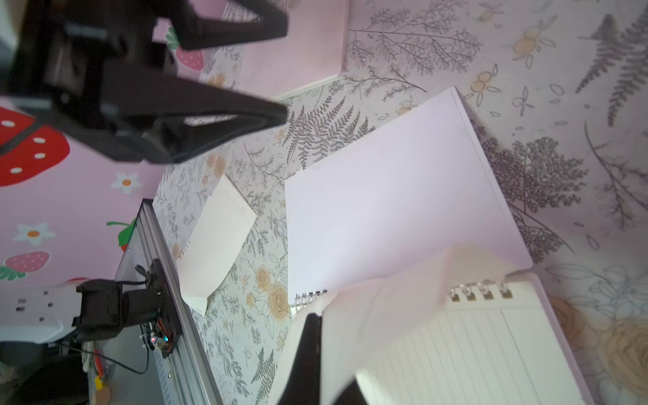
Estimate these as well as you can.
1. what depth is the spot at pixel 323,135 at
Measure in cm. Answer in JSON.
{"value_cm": 28.5}
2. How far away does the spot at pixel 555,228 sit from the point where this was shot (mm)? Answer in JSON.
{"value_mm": 151}
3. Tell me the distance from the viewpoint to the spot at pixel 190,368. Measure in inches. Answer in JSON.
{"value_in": 15.3}
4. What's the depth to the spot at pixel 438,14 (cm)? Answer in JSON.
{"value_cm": 22.0}
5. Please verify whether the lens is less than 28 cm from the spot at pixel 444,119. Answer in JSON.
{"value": true}
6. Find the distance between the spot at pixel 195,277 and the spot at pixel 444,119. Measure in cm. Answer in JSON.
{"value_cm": 45.8}
